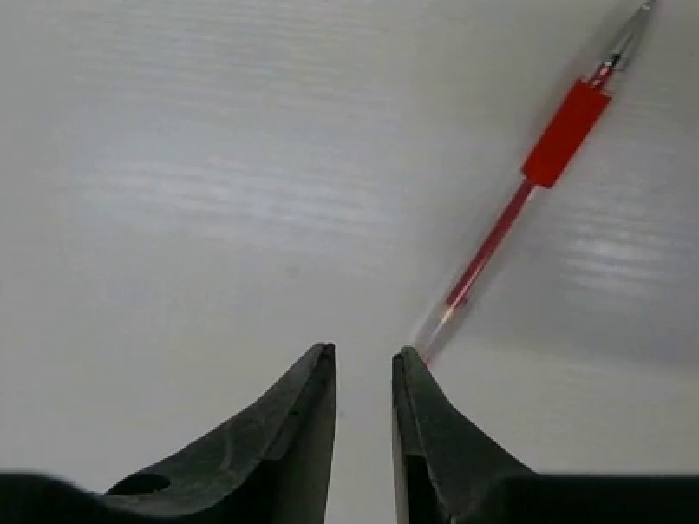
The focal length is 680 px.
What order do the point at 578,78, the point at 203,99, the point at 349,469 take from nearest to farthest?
1. the point at 578,78
2. the point at 203,99
3. the point at 349,469

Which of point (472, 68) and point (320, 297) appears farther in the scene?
point (320, 297)

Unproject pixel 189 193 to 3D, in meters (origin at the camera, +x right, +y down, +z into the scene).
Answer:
(-0.050, -0.021, 0.217)

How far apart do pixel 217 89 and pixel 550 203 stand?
0.10 metres

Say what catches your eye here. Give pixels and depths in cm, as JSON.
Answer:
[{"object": "white table", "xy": [165, 124], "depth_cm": 20.7}, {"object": "red pen", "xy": [533, 176], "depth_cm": 18.7}]

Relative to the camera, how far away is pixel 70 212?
0.23 metres

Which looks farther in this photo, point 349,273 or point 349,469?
point 349,469

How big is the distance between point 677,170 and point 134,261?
0.17 meters

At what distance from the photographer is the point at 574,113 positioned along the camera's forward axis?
177 mm

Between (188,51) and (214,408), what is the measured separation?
13.3cm

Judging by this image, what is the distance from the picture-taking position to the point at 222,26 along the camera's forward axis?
7.45 inches

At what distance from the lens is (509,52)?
0.586ft

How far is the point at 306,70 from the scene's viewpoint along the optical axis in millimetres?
191

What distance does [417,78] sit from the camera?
7.35 inches

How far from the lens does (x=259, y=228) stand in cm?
21.9

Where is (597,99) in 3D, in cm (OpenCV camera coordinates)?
(6.5, -4.2, 17.4)

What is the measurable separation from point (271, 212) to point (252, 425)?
124mm

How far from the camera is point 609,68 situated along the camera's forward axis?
0.567 ft
